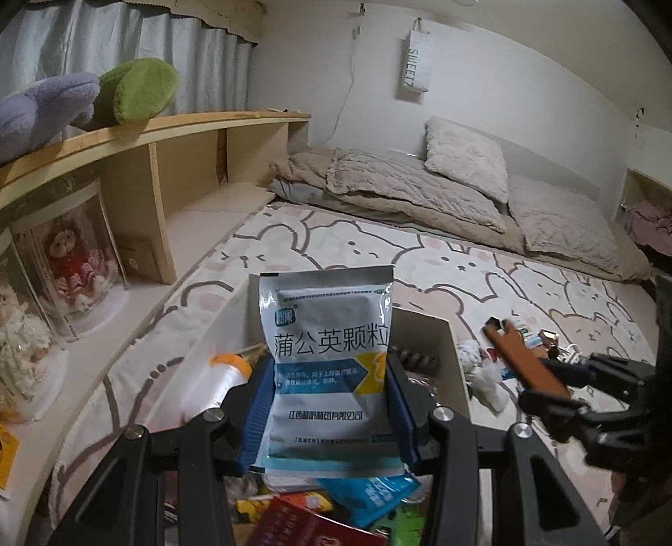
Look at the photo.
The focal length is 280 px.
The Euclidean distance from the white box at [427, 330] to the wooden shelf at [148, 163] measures 454 mm.
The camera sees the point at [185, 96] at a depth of 682 mm.
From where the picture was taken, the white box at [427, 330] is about 332 mm away.
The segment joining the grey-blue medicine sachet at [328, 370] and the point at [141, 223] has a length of 417 mm.
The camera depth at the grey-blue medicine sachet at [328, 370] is 113 mm.
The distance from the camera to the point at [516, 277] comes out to 718 mm.
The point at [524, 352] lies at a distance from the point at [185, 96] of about 1046 mm.
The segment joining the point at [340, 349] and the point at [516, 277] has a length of 815 mm.
